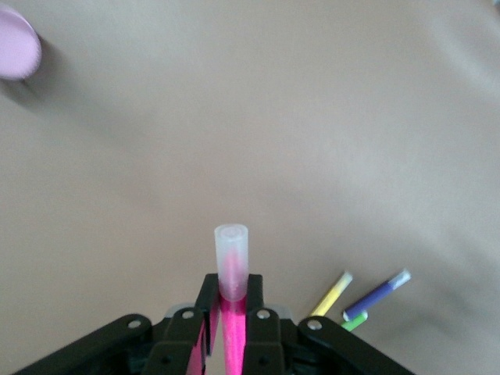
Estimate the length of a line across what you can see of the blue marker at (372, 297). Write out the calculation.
True span: about 13.4 cm
Edges: (344, 317), (409, 272)
Span in the image = sqrt((409 - 344)^2 + (317 - 272)^2) = 79 px
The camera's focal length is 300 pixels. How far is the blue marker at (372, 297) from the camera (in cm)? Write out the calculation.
Depth = focal length * true span / span in the image = 300 * 13.4 / 79 = 50.9 cm
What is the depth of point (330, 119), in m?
0.43
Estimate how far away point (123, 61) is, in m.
0.39
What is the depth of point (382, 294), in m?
0.51
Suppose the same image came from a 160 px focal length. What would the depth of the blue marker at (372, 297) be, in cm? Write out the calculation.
Depth = focal length * true span / span in the image = 160 * 13.4 / 79 = 27.1 cm
